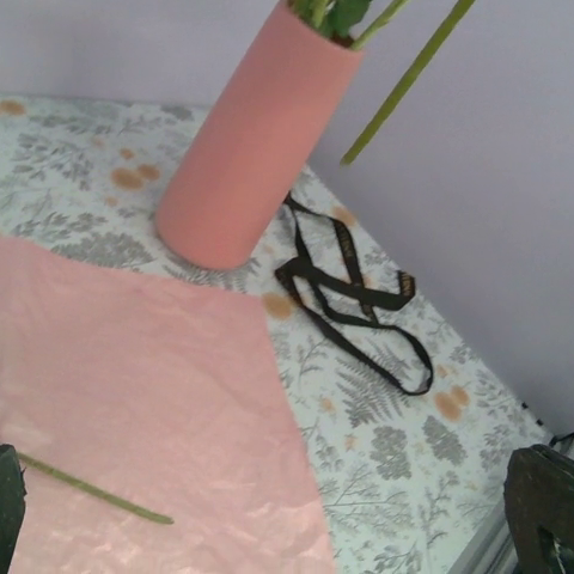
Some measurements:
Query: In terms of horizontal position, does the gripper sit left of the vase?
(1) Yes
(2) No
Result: (2)
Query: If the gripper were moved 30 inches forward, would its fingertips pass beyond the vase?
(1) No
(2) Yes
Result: (2)
